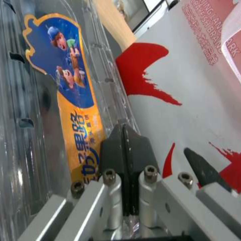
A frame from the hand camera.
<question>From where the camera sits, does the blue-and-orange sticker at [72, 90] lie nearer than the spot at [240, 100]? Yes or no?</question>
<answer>yes</answer>
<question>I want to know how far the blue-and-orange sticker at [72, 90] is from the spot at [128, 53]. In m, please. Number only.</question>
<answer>0.22</answer>
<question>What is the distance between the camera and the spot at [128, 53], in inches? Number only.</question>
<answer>13</answer>
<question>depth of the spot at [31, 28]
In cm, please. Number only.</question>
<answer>13</answer>
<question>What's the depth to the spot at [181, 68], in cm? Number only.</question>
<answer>26</answer>
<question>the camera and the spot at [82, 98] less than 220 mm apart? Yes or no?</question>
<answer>yes</answer>
